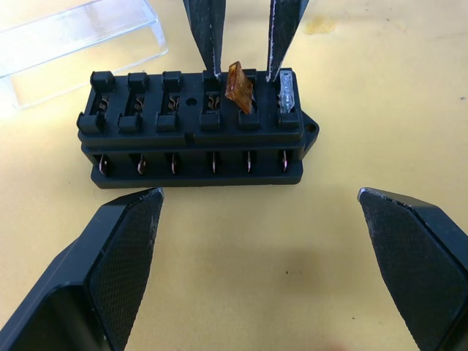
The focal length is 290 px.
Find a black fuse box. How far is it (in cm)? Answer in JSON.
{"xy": [166, 129], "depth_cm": 10.6}
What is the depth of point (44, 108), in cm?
14.9
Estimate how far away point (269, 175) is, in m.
0.12
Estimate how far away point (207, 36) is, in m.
0.11
